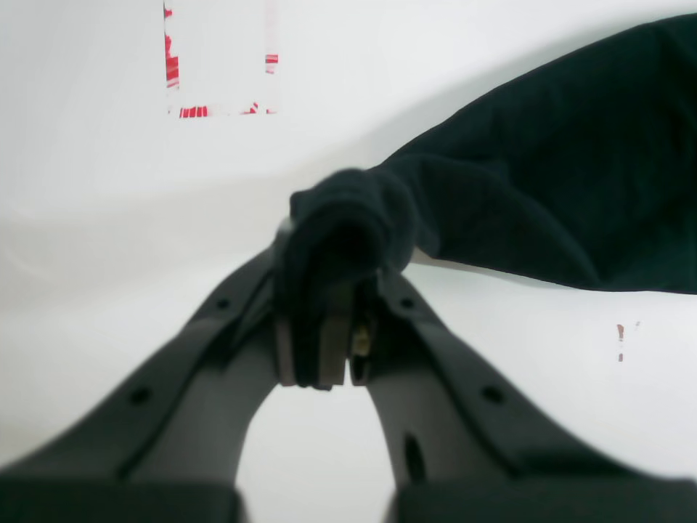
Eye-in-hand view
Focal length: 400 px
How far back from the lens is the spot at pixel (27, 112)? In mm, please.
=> 298 mm
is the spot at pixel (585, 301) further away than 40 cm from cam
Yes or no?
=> No
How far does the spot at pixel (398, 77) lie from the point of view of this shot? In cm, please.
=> 27.5 cm
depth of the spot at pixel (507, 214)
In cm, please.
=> 24.3 cm
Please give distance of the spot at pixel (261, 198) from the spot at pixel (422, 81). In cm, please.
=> 13.6 cm
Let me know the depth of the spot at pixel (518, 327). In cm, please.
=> 26.1 cm
